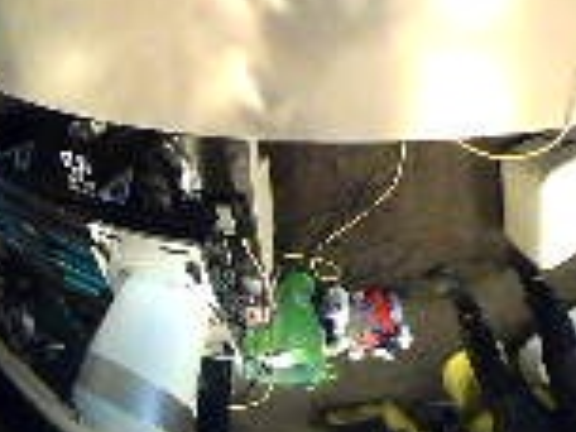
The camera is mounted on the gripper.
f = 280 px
**What's the depth to the spot at (365, 255)?
[A] 227.3 cm
[B] 415.7 cm
[C] 124.3 cm
[D] 760.2 cm**
C

**What's the depth to the spot at (388, 198)?
[A] 179.8 cm
[B] 298.0 cm
[C] 108.6 cm
[D] 65.5 cm**
C

**What's the depth to the spot at (308, 210)?
[A] 243.0 cm
[B] 52.6 cm
[C] 113.0 cm**
C

**What's the depth to the spot at (350, 24)?
[A] 10.4 cm
[B] 21.6 cm**
B

**What's the depth to the spot at (301, 9)?
[A] 44.1 cm
[B] 21.4 cm**
B

**What's the depth to the spot at (403, 305)?
[A] 269.6 cm
[B] 74.2 cm
[C] 141.4 cm**
C

**Measure the spot at (388, 198) to the spot at (278, 115), straight line.
[A] 311.3 cm
[B] 89.7 cm
[C] 167.1 cm**
B

